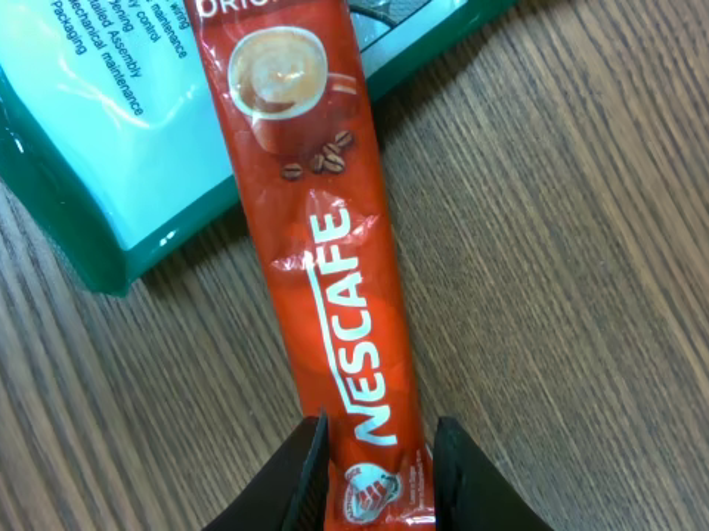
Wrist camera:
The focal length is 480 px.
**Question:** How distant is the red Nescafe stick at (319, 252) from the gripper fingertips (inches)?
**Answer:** 1.5 inches

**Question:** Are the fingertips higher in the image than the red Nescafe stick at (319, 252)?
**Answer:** no

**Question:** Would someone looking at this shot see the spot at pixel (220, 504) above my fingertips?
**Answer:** no

